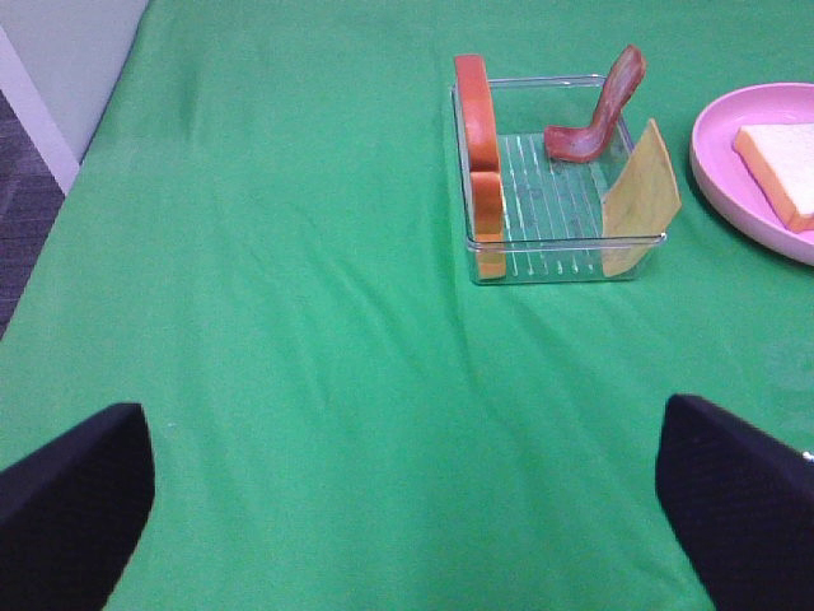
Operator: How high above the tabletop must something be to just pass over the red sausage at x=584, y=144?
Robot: ~3.3 in.
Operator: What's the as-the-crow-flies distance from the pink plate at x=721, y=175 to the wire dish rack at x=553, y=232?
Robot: ~6.0 in.
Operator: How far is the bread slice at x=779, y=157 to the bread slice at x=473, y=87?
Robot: ~10.4 in.
